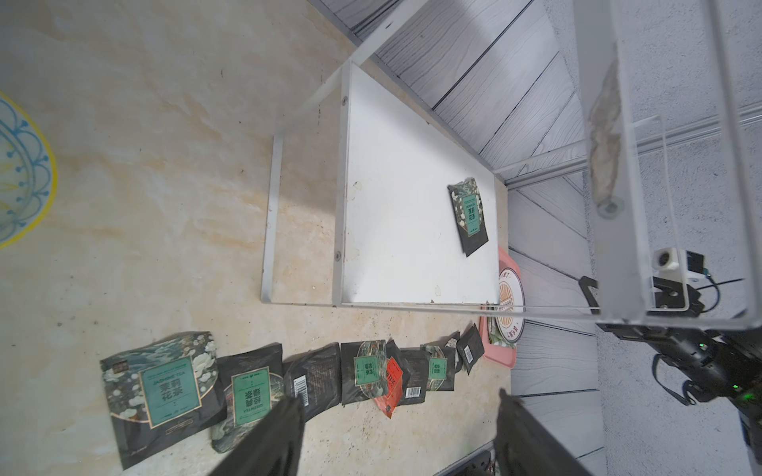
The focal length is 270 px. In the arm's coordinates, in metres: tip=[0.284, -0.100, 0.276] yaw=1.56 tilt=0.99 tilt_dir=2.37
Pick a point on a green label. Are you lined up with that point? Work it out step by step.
Green label: at (469, 214)
Where the gripper would land if lowered vertically: (208, 340)
Offset right in the image ≈ 0.239 m
Offset up in the image ≈ 0.142 m
Image right, in the arm's axes = (cos(yaw), sin(yaw)) = (cos(1.56), sin(1.56)) = (0.011, 1.000)
Image up, in the arm's axes = (-sin(yaw), cos(yaw)) = (-1.000, 0.011)
Move = offset right × image right + offset up × image up = 0.239 × (0.011, 1.000) + 0.142 × (-1.000, 0.011) = (-0.139, 0.241) m
Target = tip + move = (0.284, -0.100) + (-0.139, 0.241) = (0.145, 0.141) m
Length of the move = √((-0.139)² + 0.241²) = 0.278 m
Lined up (within 0.02 m)? 0.278 ≥ 0.02, so no
